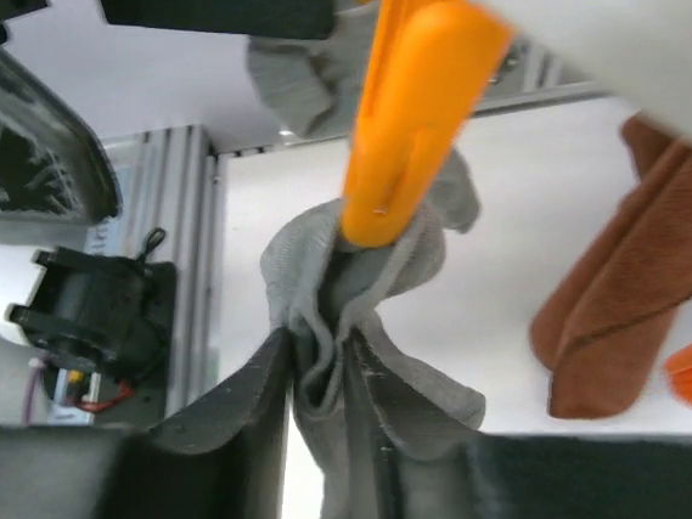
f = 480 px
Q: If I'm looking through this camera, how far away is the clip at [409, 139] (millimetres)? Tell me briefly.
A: The depth is 89 mm.
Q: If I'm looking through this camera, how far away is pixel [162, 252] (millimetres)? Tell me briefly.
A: The depth is 517 mm.
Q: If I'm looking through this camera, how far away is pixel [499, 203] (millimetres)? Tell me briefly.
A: The depth is 493 mm.
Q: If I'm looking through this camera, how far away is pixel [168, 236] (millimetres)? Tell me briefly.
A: The depth is 527 mm.
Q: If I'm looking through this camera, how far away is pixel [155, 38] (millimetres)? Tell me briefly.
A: The depth is 509 mm.
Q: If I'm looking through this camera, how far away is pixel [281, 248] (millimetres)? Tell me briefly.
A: The depth is 134 mm.
